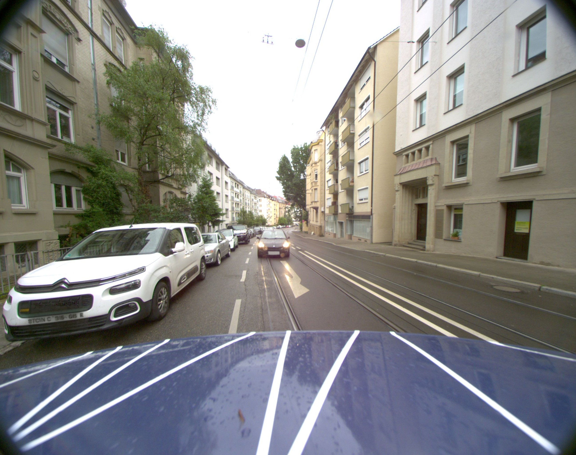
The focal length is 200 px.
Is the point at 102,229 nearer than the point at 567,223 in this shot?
No

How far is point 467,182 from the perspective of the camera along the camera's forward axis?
29.9 feet

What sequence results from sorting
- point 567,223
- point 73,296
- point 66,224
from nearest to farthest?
point 73,296
point 567,223
point 66,224

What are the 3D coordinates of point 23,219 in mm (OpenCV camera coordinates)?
(-9140, -349, 6959)

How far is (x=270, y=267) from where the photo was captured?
835cm

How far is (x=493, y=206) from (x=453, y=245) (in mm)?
2395

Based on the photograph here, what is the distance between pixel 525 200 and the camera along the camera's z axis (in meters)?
7.18

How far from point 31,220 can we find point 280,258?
9392mm

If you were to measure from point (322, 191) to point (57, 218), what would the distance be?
100ft

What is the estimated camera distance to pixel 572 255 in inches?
242

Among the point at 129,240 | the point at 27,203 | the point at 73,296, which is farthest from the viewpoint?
the point at 27,203

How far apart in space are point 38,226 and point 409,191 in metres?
18.1

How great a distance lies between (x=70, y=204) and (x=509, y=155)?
21164mm

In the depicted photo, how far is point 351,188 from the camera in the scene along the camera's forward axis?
21.3 metres

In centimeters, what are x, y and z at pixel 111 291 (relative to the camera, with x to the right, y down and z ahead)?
(-252, 88, 288)

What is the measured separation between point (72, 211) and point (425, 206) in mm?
19679

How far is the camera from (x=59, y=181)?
31.3 ft

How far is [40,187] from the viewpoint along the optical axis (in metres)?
7.47

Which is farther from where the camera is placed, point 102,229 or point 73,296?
point 102,229

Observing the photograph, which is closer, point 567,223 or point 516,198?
point 567,223

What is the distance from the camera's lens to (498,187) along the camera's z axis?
8.08 m

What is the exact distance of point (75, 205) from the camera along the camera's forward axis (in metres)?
10.4

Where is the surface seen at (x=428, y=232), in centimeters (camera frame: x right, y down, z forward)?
(768, 15, 1118)
